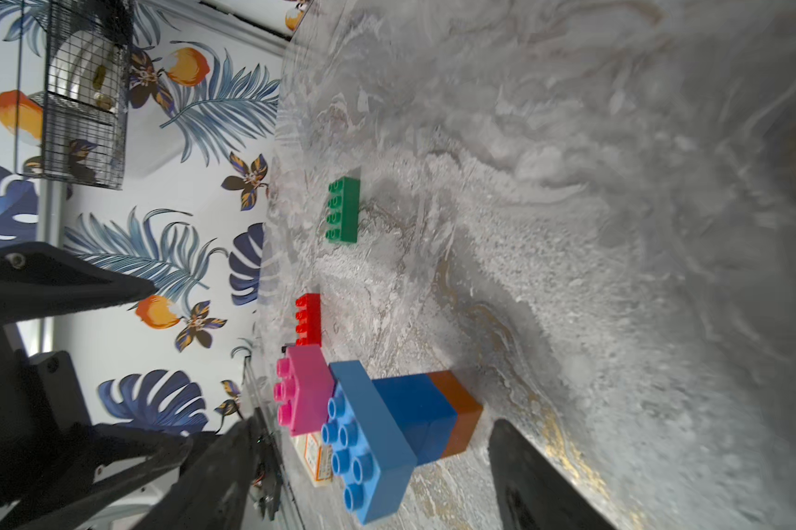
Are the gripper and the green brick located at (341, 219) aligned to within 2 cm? No
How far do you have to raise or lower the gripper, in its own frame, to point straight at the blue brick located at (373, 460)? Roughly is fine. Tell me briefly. It's 4 cm down.
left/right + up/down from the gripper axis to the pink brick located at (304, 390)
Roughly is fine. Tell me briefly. You'd move 4 cm to the left and 3 cm down.
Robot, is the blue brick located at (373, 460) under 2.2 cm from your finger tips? No
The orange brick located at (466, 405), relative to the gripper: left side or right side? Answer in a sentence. Relative to the gripper, the orange brick located at (466, 405) is on the right.
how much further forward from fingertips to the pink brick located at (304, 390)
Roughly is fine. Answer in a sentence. The along-axis distance from the fingertips to the pink brick located at (304, 390) works out to 5 cm.
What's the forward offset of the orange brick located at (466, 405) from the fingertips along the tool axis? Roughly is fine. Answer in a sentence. Moving straight along its axis, the tool tip reaches the level of the orange brick located at (466, 405) after 6 cm.
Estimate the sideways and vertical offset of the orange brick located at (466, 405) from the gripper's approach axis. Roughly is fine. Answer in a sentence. Move the gripper 5 cm to the right and 6 cm down.
